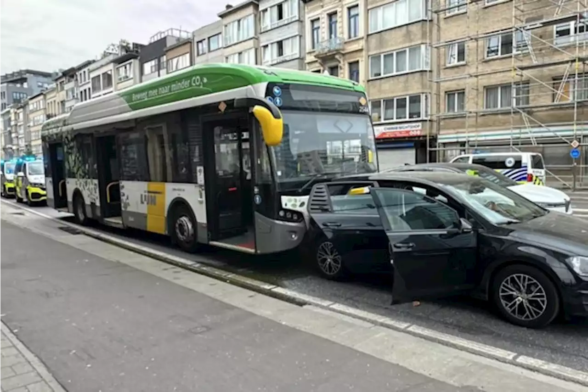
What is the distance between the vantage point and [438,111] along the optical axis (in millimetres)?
27969

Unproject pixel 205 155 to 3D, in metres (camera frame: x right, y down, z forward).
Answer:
(-1.48, -0.67, 7.73)

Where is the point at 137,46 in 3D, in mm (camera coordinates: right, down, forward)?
(-20144, -19200, 59500)

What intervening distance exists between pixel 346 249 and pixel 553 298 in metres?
2.60

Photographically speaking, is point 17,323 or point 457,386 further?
point 17,323

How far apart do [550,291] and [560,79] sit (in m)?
22.9

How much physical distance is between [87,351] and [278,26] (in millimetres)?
35976

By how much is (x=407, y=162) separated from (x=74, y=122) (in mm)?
21501

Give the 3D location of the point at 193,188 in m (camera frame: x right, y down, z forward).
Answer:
(-1.75, -0.13, 8.06)

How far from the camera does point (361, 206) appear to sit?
638 cm

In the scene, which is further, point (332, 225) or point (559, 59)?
point (559, 59)

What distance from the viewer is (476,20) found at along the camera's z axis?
85.4 ft

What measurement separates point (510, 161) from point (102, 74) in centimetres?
5848

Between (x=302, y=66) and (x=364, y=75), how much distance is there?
638 centimetres

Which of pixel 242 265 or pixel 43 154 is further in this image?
pixel 43 154

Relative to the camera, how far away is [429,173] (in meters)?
5.97

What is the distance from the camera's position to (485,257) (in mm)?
4793

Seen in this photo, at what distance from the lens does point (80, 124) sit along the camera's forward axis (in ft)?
38.6

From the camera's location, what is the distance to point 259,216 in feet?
22.1

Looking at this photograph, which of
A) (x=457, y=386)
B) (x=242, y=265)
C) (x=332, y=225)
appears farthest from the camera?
(x=242, y=265)

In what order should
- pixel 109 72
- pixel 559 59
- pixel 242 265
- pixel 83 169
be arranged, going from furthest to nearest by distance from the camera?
pixel 109 72, pixel 559 59, pixel 83 169, pixel 242 265

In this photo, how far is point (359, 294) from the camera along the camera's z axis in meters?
5.95

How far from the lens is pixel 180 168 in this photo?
8391 millimetres
